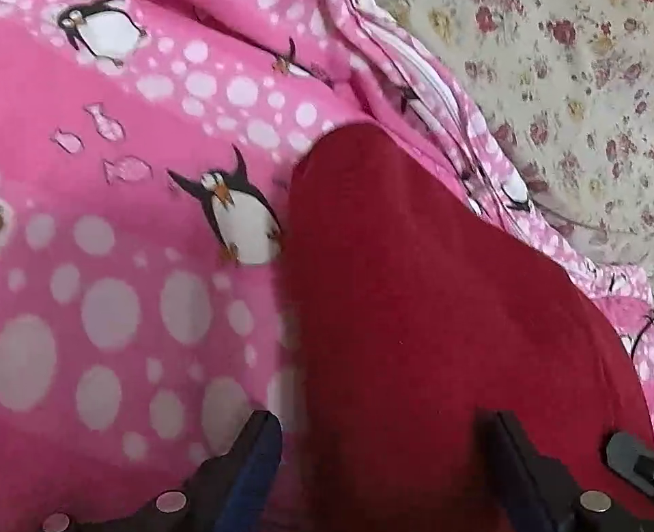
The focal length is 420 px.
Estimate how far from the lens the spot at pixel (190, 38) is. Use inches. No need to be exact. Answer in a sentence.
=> It's roughly 8 in from the lens.
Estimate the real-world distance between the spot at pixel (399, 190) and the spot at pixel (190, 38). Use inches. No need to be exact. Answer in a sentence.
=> I get 6 in.
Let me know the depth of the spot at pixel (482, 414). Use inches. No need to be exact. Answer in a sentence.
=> The camera is 5 in from the spot at pixel (482, 414).
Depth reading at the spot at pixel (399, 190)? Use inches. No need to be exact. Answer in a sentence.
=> I'd estimate 7 in.
